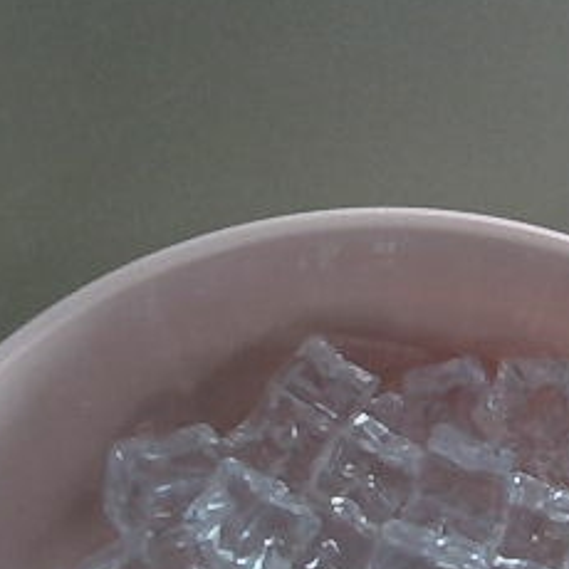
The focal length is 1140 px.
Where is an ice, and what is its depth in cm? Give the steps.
Pixel: (157, 473)
Edges: (105, 491), (214, 467)
Apparent size = √((214 − 105)² + (491 − 467)²) = 112 px
Actual size ≈ 2.4 cm
Depth = focal length × actual size ÷ apparent size = 1140 × 2.4 ÷ 112 = 24.4 cm
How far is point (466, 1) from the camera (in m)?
0.29
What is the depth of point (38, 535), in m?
0.24
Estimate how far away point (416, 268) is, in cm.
20.8
